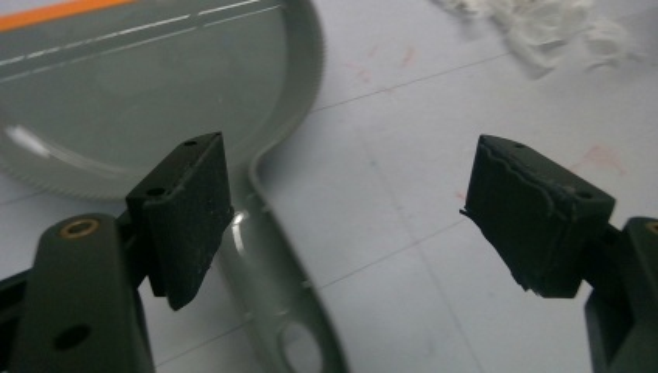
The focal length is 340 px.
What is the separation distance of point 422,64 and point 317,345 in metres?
0.18

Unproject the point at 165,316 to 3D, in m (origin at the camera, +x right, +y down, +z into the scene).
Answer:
(-0.072, 0.057, 0.147)

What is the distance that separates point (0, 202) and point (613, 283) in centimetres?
22.4

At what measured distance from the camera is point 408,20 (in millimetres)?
236

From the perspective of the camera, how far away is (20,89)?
0.17 meters

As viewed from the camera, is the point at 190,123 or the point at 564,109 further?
the point at 564,109

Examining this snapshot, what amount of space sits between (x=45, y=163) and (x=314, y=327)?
0.494ft

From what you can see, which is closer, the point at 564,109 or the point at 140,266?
the point at 140,266

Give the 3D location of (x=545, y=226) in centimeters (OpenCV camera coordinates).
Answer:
(5.0, 0.9, 7.7)

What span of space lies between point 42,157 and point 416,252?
19.2cm

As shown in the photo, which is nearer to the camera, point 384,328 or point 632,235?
point 632,235

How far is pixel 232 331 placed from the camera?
0.15 m

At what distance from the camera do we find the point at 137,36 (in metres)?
0.20

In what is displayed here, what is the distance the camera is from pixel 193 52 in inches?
7.81

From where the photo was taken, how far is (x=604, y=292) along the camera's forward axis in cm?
6.9

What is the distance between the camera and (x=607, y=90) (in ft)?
0.80

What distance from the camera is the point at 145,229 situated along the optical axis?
74 millimetres

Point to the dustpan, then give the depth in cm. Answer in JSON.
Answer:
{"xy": [141, 86], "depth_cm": 18.5}
